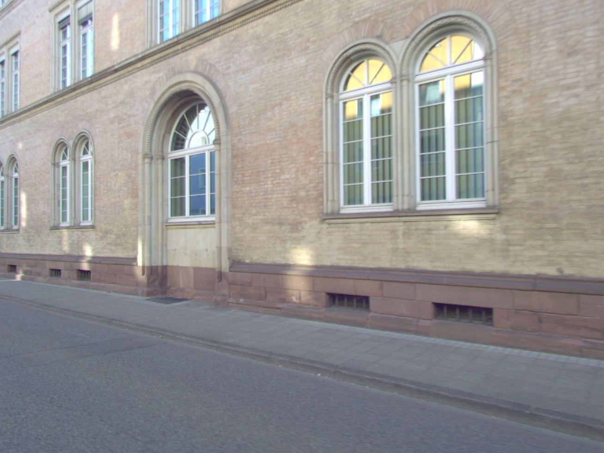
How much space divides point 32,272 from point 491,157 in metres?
14.7

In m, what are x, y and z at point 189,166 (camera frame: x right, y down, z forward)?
(-2.71, -1.41, 10.92)

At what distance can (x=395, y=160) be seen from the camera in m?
7.96

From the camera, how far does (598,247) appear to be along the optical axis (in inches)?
223

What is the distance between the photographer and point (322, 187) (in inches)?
317

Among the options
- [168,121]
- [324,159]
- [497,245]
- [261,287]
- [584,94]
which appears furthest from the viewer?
[168,121]

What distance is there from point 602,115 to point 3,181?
61.7ft

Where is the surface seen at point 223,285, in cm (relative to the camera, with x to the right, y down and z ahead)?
(-163, 119, 941)

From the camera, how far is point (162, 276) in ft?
36.8

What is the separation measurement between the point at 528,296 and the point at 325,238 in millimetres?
3210

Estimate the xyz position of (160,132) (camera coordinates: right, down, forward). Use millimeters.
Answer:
(-3515, -2274, 11210)

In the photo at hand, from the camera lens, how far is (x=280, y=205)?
859cm

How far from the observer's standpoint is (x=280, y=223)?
858 centimetres

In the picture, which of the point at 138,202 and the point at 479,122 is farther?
the point at 138,202

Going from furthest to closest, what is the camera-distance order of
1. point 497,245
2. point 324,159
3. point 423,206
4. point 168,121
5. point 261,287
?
point 168,121 → point 261,287 → point 324,159 → point 423,206 → point 497,245

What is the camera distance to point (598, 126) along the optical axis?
567cm

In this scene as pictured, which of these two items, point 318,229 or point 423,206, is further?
point 318,229

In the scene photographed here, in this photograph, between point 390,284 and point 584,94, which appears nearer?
point 584,94

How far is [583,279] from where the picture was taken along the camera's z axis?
18.6ft

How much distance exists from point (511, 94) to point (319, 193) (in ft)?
10.6

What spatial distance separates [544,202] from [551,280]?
946mm

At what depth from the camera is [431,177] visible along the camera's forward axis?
750 centimetres

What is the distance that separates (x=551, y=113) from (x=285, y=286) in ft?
15.9
